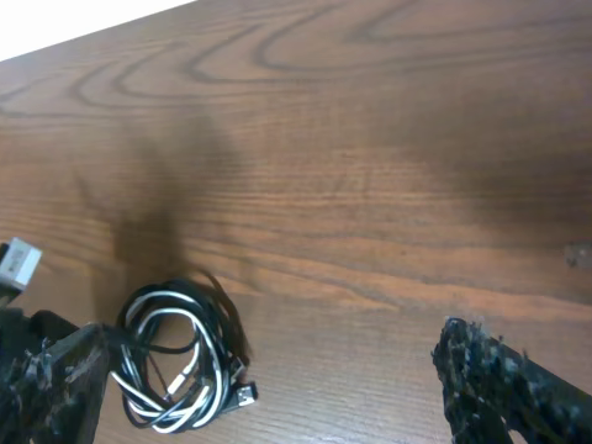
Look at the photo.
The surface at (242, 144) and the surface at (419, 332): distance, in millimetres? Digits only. 228
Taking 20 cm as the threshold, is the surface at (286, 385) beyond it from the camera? yes
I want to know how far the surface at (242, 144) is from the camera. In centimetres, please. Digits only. 38.5
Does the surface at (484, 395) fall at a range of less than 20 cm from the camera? yes
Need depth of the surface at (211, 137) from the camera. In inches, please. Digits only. 15.8
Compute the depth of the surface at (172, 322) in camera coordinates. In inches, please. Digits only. 13.9
